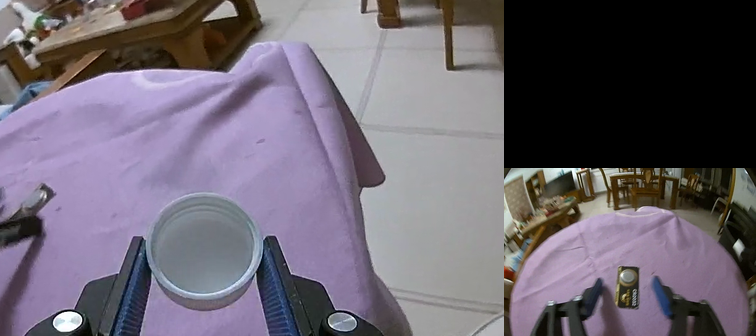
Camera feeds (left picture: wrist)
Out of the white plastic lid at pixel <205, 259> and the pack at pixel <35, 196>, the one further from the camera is the pack.
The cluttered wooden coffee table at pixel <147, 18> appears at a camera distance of 185.0 centimetres.
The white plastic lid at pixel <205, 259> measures 3.6 centimetres across.
